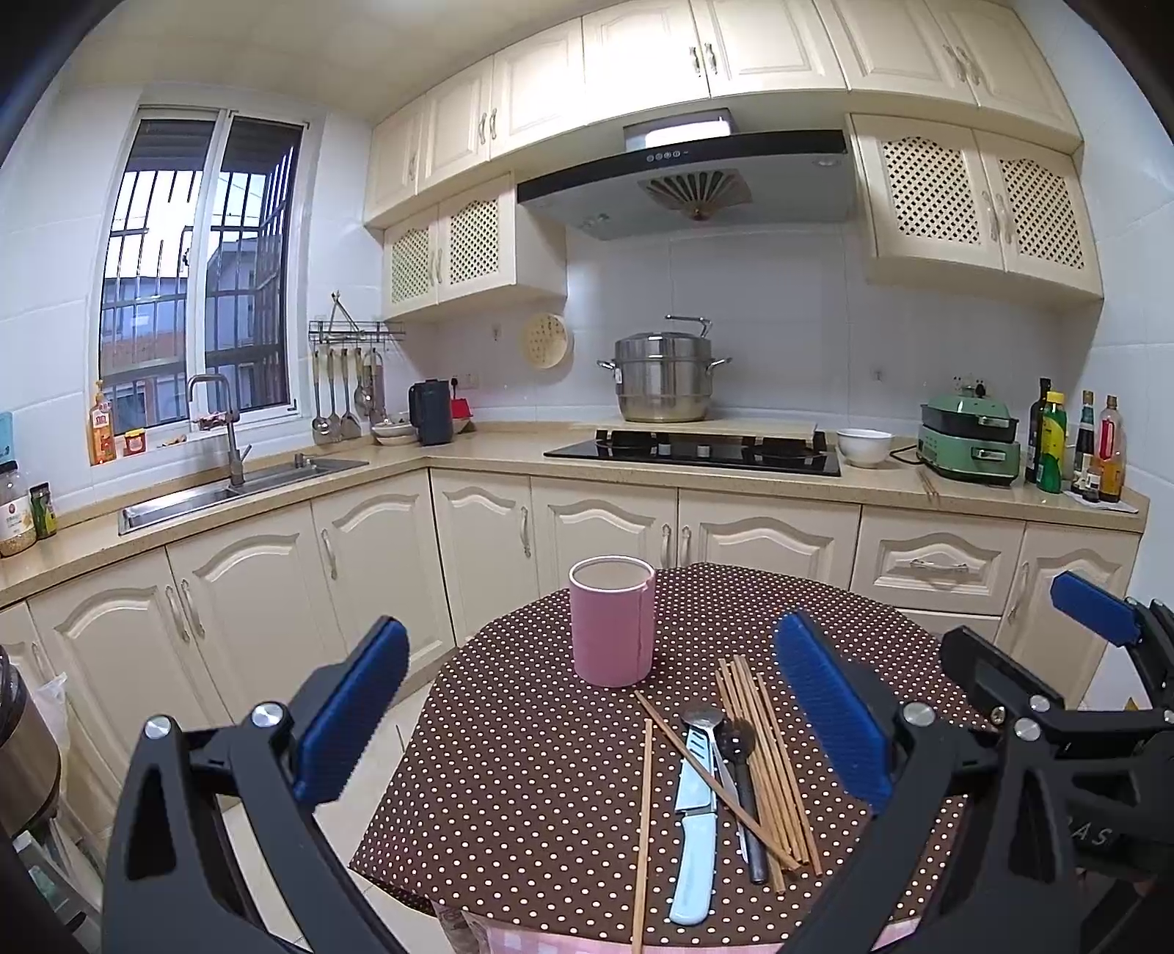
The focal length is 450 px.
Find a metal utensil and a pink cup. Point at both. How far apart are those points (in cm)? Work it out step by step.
Metal utensil: pixel (352, 428), depth ≈ 166.4 cm
Pink cup: pixel (621, 647), depth ≈ 40.0 cm
Gap across the image ≈ 108.7 cm
Depth gap = 166.4 − 40.0 = 126.4 cm
Straight-line distance = √(gap across the image² + depth gap²) = √(108.7² + 126.4²) = 166.7 cm
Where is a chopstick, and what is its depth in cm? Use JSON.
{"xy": [679, 743], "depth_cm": 32.6}
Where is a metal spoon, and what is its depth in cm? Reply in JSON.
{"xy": [703, 717], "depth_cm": 35.5}
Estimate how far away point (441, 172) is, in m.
1.279
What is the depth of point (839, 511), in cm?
82.1
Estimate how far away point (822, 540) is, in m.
0.850
